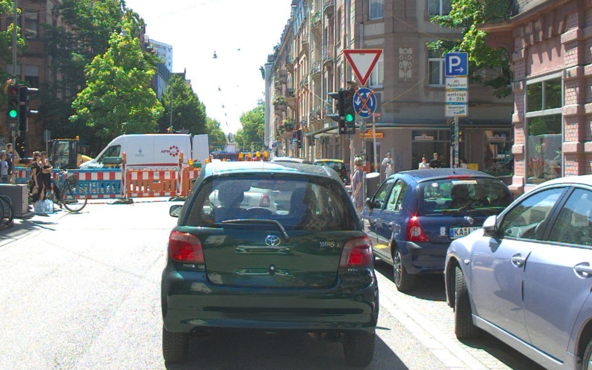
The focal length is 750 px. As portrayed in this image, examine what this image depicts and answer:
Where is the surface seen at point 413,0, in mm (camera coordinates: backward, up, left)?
(-40384, 9426, -6293)

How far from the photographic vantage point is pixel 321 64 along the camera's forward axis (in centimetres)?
5700

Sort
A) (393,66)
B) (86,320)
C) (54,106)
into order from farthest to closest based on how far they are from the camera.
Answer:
1. (54,106)
2. (393,66)
3. (86,320)

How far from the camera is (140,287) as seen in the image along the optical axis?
29.6 ft

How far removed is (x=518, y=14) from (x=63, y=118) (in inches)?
1479

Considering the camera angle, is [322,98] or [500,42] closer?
[500,42]

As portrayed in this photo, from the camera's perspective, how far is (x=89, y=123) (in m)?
45.0

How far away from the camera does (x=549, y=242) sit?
5.21m

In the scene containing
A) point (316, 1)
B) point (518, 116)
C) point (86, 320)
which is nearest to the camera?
point (86, 320)

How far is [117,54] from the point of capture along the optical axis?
150 feet

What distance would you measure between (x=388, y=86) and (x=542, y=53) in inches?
939

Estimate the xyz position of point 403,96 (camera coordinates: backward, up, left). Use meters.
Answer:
(-40.40, 4.50, -5.71)

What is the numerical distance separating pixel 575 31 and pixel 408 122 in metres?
25.4

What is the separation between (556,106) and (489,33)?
12.5 feet

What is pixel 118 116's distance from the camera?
45.0 meters

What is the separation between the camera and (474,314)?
701cm

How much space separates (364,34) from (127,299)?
3502 cm

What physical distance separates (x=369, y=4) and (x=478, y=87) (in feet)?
24.1

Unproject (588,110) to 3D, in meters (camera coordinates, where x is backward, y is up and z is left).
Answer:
(-14.63, 1.35, -5.56)

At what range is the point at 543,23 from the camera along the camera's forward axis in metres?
16.3

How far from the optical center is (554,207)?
18.0 feet

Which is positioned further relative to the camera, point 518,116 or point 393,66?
point 393,66

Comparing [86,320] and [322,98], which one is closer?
[86,320]
